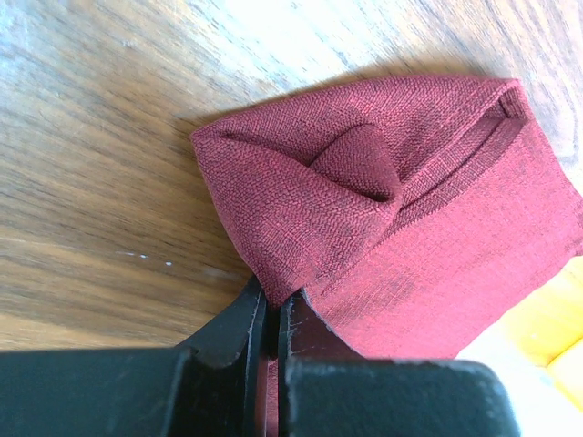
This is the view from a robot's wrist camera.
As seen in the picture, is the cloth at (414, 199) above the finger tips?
yes
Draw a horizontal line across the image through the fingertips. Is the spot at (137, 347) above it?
no
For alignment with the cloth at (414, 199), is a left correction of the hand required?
no
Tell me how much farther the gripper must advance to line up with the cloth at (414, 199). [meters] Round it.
0.03
